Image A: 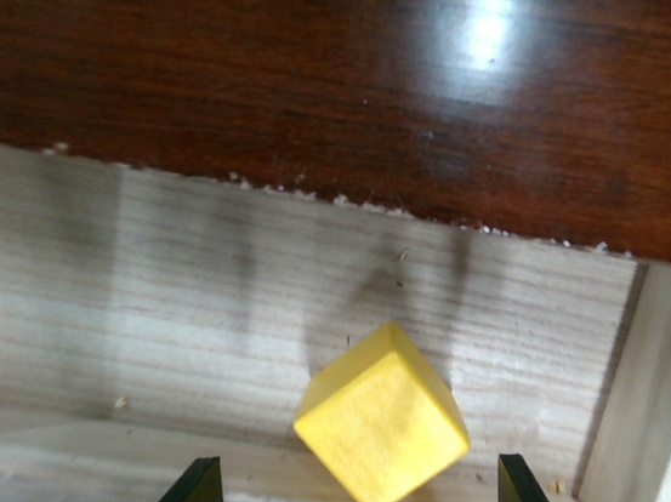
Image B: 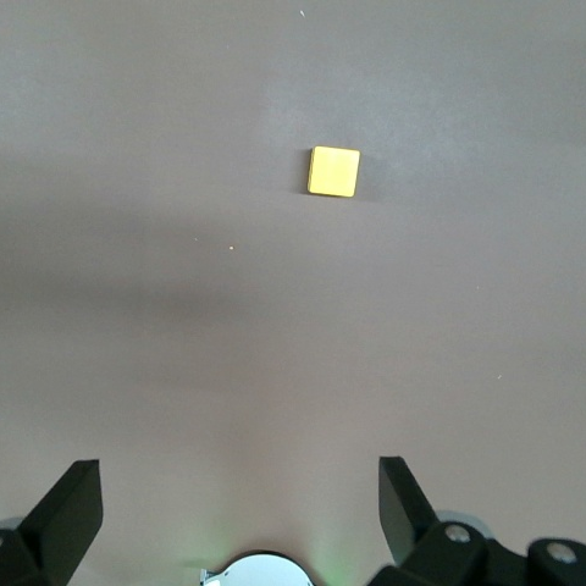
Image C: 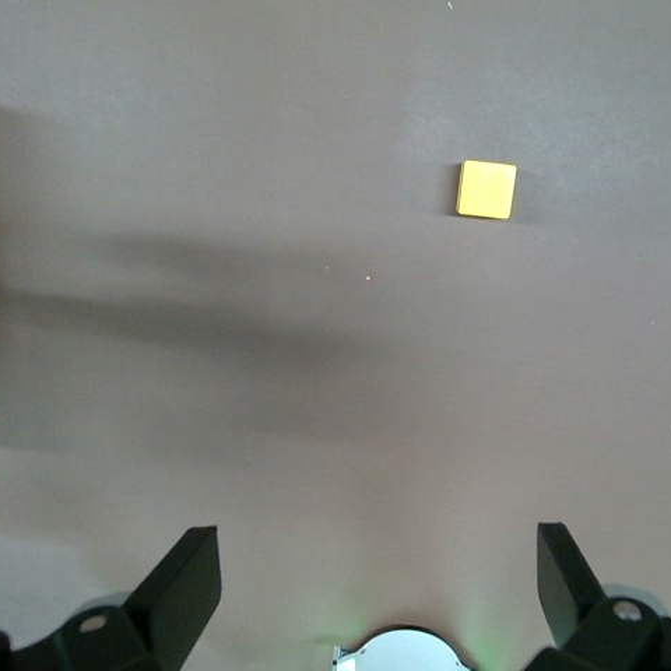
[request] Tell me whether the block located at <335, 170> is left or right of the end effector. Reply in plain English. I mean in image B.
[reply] Easy: right.
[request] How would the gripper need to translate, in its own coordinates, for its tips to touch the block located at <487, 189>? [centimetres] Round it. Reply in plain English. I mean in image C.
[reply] 8 centimeters to the right, 16 centimeters up and 37 centimeters forward to get there.
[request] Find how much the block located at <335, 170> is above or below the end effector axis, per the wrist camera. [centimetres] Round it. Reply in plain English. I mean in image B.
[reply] Around 15 centimeters up, I think.
